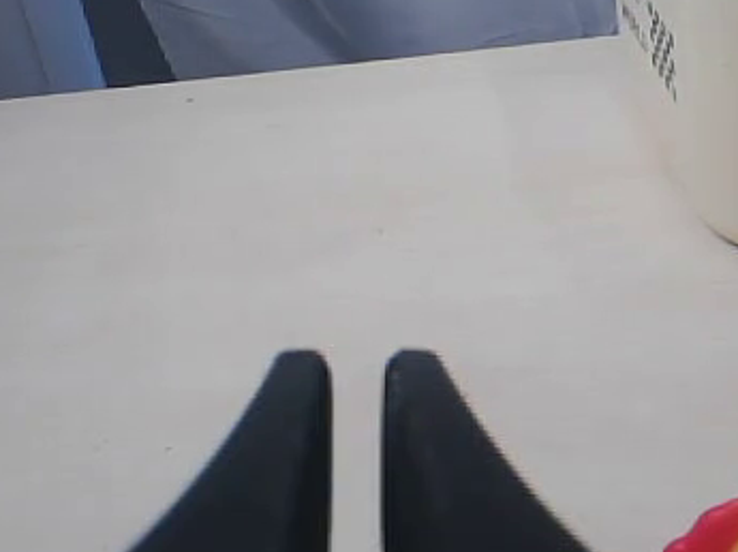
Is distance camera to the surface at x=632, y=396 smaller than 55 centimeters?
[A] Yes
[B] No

[A]

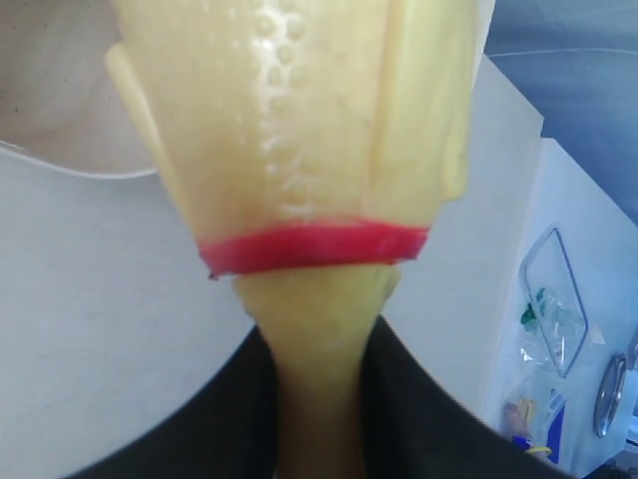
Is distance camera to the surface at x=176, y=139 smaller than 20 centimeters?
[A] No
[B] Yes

[B]

